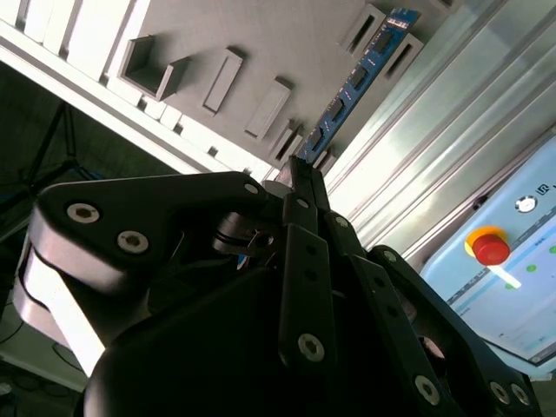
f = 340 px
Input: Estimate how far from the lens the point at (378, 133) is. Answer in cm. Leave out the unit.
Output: 31.8
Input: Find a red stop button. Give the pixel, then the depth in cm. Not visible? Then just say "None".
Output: (490, 247), 30.8 centimetres
